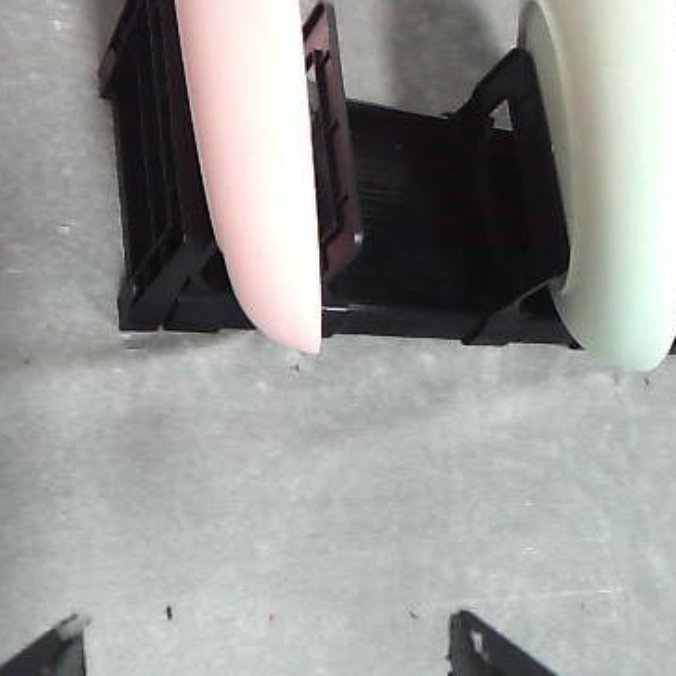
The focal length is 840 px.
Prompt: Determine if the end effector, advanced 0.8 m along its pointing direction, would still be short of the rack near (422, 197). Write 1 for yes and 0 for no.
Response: 0

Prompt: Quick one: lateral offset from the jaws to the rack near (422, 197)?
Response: 0.076 m to the right, more or less.

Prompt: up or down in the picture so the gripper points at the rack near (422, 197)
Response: It's up.

